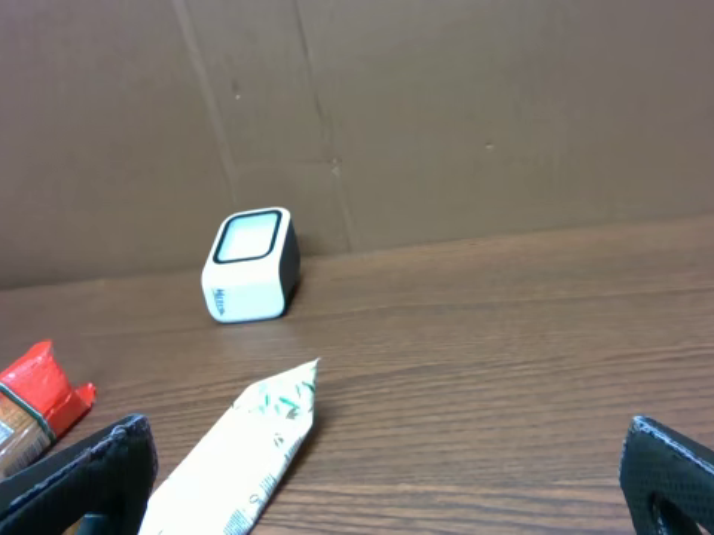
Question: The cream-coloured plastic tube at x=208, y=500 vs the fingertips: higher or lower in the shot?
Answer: In the shot, the cream-coloured plastic tube at x=208, y=500 appears lower than the fingertips.

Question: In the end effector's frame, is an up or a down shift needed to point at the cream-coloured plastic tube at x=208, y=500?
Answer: For pointing at the cream-coloured plastic tube at x=208, y=500, the required vertical shift in the gripper frame is down.

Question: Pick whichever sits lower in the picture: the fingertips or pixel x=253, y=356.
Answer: In the picture, the fingertips appear lower than pixel x=253, y=356.

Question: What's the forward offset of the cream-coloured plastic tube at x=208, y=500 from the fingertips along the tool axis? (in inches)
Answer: The cream-coloured plastic tube at x=208, y=500: 4.9 inches.

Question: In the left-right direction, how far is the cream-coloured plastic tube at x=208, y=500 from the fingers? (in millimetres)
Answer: 104 millimetres left to line up with the cream-coloured plastic tube at x=208, y=500.

